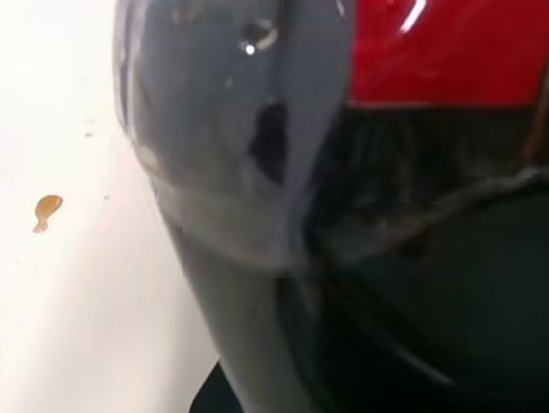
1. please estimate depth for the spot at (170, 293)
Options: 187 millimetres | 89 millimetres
187 millimetres
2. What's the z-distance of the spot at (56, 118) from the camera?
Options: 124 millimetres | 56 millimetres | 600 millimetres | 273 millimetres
273 millimetres
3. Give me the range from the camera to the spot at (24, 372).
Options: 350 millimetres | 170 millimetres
170 millimetres
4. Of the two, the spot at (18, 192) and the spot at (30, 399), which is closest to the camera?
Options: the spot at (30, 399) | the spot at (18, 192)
the spot at (30, 399)
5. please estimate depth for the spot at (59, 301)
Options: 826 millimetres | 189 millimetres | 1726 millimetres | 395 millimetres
189 millimetres
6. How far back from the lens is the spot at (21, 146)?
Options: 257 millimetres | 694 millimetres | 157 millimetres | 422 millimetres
257 millimetres
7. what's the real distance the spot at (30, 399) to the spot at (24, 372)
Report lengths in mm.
10 millimetres.
